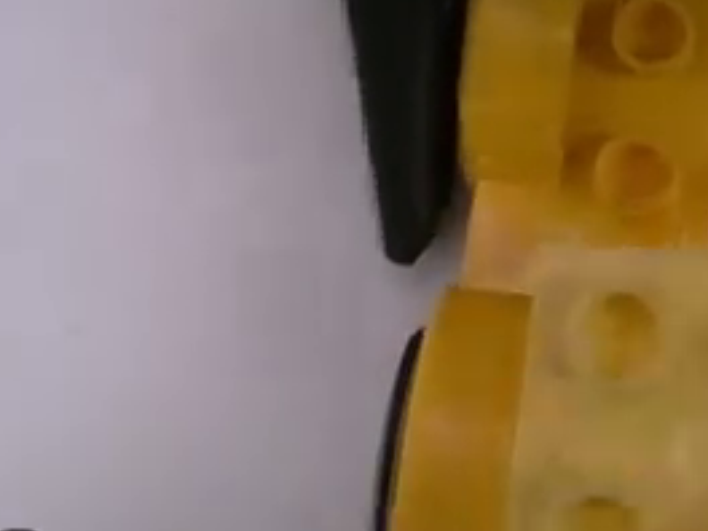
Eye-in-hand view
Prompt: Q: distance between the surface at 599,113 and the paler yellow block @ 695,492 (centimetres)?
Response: around 4 cm

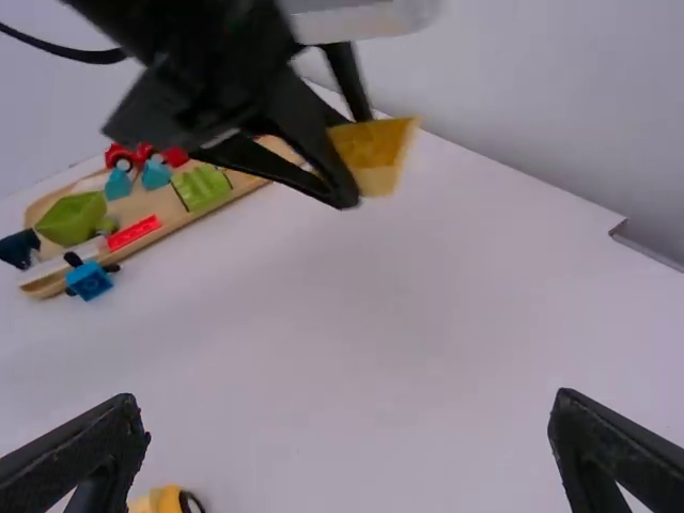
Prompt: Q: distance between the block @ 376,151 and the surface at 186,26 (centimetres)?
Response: around 9 cm

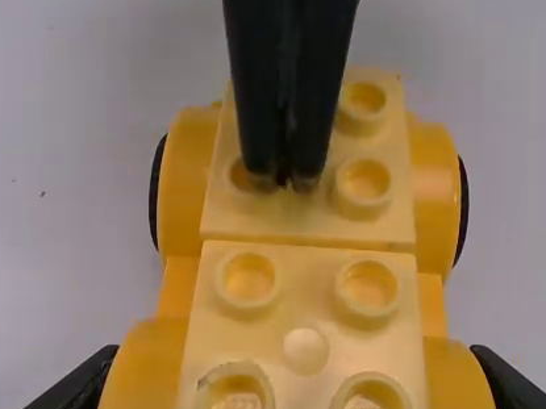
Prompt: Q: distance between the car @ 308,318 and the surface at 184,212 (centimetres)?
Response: around 3 cm

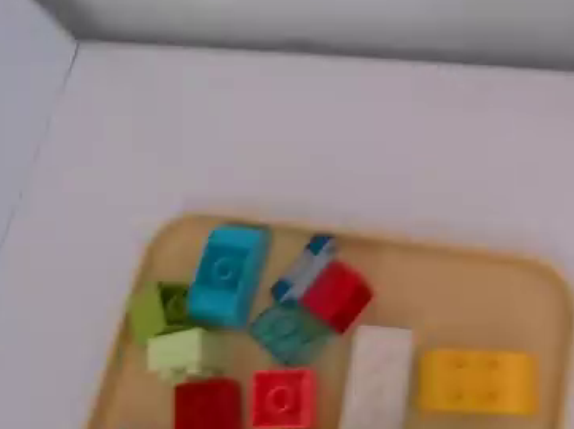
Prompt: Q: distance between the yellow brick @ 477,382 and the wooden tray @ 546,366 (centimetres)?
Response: around 4 cm

